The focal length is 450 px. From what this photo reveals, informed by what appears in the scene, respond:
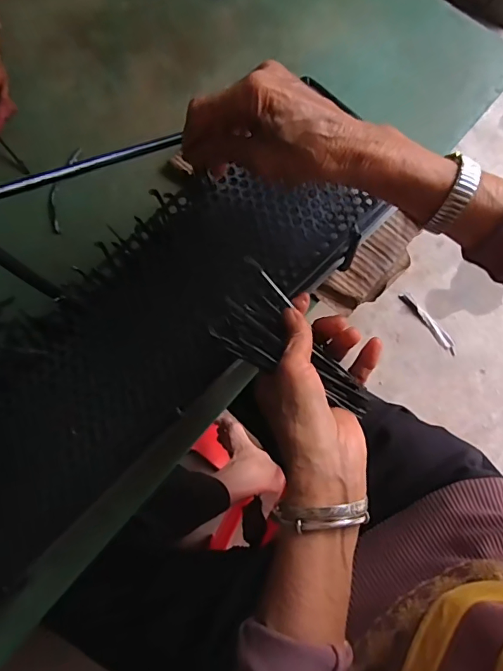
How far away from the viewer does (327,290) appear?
47.3cm

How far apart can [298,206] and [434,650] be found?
1.129 feet

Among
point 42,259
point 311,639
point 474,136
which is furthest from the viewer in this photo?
point 474,136

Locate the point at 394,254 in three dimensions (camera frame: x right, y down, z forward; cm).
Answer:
(15.3, -8.6, 48.2)

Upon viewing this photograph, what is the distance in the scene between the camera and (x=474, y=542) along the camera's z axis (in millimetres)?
375

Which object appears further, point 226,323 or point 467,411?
point 467,411

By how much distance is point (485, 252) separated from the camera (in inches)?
12.99

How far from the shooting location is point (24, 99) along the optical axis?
527mm

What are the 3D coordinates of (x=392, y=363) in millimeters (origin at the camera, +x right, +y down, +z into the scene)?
(333, 67, 1071)

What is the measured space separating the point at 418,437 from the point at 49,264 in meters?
0.438

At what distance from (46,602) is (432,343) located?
0.920 meters

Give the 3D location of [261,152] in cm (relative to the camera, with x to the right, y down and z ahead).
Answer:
(0.7, -12.9, 32.0)

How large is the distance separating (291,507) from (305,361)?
0.096 metres

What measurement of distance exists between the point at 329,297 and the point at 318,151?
7.45 inches

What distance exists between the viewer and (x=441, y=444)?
482 millimetres

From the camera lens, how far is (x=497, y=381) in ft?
3.476

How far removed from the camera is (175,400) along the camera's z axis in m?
0.398

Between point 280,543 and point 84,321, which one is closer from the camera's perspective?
point 280,543

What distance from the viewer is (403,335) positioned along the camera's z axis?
1077mm

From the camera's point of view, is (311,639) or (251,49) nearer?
(311,639)

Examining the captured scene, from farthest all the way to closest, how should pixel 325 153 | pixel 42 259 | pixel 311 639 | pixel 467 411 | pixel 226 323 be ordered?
1. pixel 467 411
2. pixel 42 259
3. pixel 226 323
4. pixel 325 153
5. pixel 311 639

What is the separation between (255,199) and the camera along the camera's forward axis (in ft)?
1.354

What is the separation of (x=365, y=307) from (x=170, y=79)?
0.698 meters
